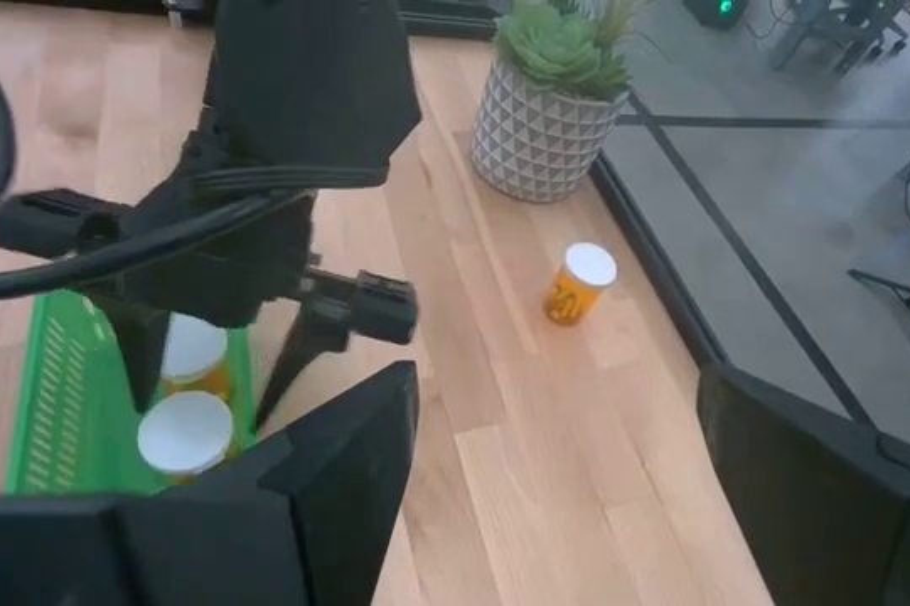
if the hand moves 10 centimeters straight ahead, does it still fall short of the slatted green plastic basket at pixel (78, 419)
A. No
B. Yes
B

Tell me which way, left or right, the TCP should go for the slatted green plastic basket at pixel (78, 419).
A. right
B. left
B

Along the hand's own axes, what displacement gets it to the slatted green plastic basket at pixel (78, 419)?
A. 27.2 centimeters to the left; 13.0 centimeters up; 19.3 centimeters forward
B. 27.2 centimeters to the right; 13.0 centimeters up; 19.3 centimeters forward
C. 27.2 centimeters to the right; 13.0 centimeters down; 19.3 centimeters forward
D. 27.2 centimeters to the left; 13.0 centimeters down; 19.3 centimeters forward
D

